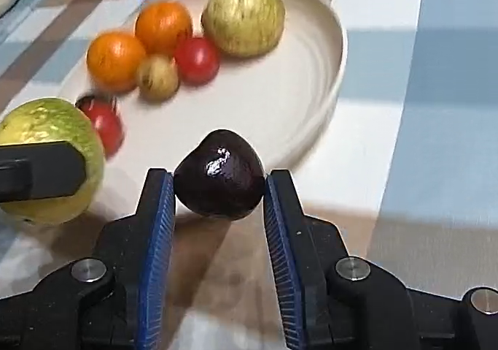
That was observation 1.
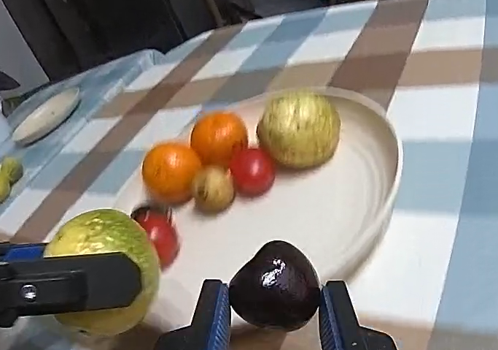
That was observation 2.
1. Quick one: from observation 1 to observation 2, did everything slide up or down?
Down.
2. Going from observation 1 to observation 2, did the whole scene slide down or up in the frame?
Down.
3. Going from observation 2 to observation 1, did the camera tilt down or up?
Down.
